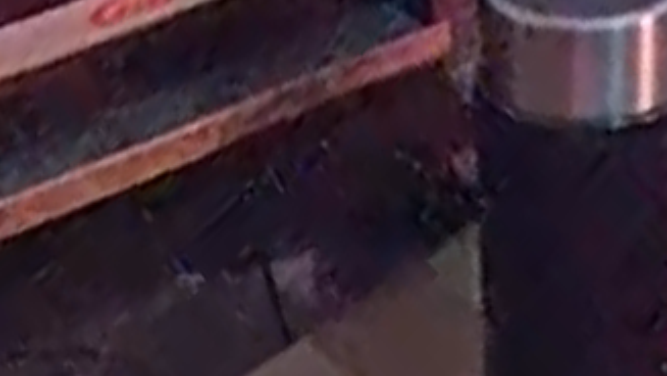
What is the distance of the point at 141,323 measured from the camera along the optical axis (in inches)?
21.34

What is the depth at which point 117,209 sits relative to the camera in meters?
0.504

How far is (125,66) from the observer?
1.569ft

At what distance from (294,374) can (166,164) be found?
0.408 ft

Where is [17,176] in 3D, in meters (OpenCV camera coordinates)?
(-0.097, -0.004, 0.472)

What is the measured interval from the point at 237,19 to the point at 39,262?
10.1 centimetres

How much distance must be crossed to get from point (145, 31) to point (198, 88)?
0.032 m

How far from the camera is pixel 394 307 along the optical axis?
605 mm

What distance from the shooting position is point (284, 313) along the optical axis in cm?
58.7

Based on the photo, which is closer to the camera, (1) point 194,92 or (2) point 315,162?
(1) point 194,92

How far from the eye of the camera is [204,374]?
1.891ft

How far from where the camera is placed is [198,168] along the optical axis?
20.37 inches

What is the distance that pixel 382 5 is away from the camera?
0.530 metres

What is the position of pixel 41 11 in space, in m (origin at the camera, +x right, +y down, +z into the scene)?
(-0.085, -0.052, 0.448)

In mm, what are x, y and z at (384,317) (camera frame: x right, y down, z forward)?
(20, 50, 603)

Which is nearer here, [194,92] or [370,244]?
[194,92]

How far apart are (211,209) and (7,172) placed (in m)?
0.086

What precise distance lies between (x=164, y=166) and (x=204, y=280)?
2.35 inches

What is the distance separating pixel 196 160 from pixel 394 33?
8.4cm

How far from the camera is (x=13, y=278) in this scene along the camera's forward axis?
0.493 metres
